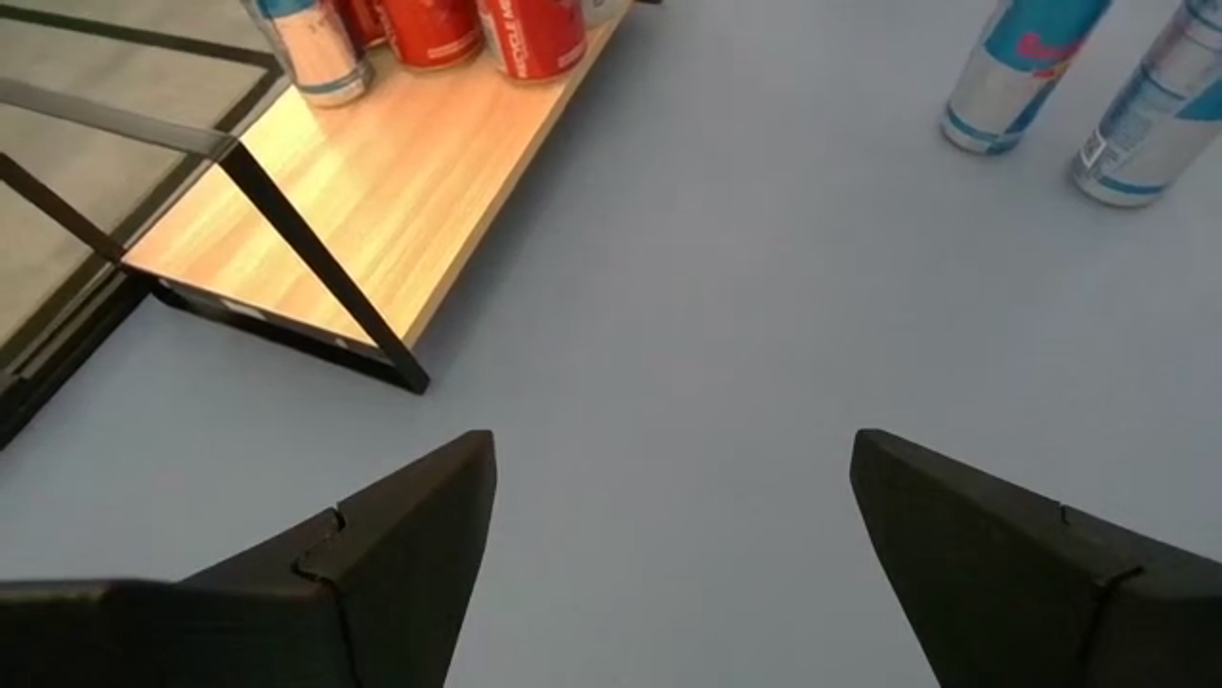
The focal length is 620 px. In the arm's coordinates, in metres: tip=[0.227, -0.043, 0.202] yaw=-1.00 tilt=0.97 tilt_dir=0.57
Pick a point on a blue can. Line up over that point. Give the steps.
Blue can: at (1037, 29)
Going straight down, the gripper lands at: (640, 655)
Offset right in the picture ~ 0.213 m
Offset up in the picture ~ 0.280 m
Picture right, in the arm's axes = (cos(yaw), sin(yaw)) = (cos(-1.00), sin(-1.00)) = (0.540, -0.841)
Picture up, in the arm's axes = (-sin(yaw), cos(yaw)) = (0.841, 0.540)
Move = offset right * picture right + offset up * picture up = 0.213 * (0.540, -0.841) + 0.280 * (0.841, 0.540) = (0.351, -0.028) m
Goal = tip + move = (0.227, -0.043) + (0.351, -0.028) = (0.578, -0.071) m
Distance to move = sqrt(0.351**2 + (-0.028)**2) = 0.352 m
Already lined up (within 0.02 m)? 0.352 >= 0.02, so no
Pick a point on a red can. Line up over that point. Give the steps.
Red can: at (531, 27)
Going straight down, the gripper lands at: (640, 655)
Offset right in the picture ~ -0.063 m
Offset up in the picture ~ 0.328 m
Picture right, in the arm's axes = (cos(yaw), sin(yaw)) = (cos(-1.00), sin(-1.00)) = (0.540, -0.841)
Picture up, in the arm's axes = (-sin(yaw), cos(yaw)) = (0.841, 0.540)
Move = offset right * picture right + offset up * picture up = -0.063 * (0.540, -0.841) + 0.328 * (0.841, 0.540) = (0.242, 0.230) m
Goal = tip + move = (0.227, -0.043) + (0.242, 0.230) = (0.469, 0.187) m
Distance to move = sqrt(0.242**2 + 0.230**2) = 0.334 m
Already lined up (within 0.02 m)? 0.334 >= 0.02, so no
